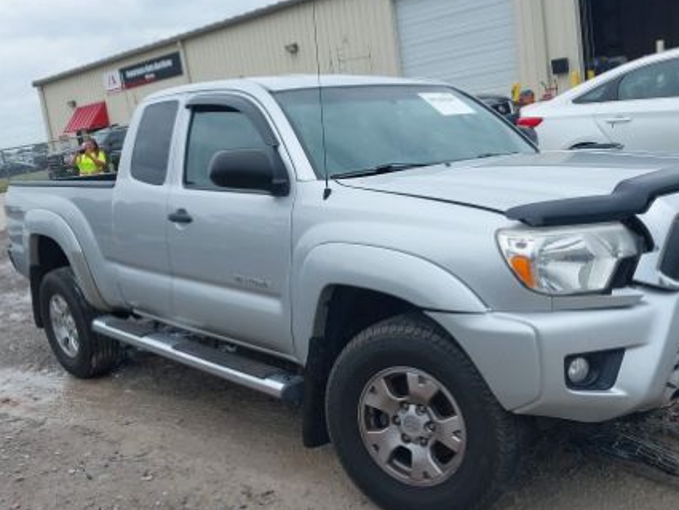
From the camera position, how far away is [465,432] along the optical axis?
3.22m

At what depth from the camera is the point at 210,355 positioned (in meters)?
4.56

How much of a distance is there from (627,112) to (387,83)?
4.89m

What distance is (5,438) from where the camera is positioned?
513 centimetres

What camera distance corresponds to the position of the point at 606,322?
296 cm

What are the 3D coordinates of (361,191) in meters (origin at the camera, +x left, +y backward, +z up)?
(-0.10, -3.70, 0.27)

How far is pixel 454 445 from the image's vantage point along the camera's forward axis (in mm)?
3295

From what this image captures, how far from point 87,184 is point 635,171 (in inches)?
138

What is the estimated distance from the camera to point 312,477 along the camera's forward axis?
13.5 ft

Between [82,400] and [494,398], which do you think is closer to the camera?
[494,398]

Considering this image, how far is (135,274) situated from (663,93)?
602 cm

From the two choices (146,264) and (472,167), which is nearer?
(472,167)

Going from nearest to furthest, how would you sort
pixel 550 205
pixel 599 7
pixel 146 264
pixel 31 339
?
1. pixel 550 205
2. pixel 146 264
3. pixel 31 339
4. pixel 599 7

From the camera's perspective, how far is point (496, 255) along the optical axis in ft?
10.1

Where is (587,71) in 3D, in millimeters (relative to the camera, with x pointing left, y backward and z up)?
(-4927, -17385, 3649)

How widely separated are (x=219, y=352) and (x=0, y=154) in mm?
29478

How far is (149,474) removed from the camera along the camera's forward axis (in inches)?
171

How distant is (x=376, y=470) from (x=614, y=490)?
40.9 inches

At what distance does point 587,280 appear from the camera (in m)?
3.03

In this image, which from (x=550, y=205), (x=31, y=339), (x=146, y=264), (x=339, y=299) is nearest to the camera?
(x=550, y=205)

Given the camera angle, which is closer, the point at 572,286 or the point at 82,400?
the point at 572,286

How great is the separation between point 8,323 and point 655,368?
275 inches

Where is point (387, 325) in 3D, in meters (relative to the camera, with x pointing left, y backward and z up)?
(-0.19, -3.47, -0.28)
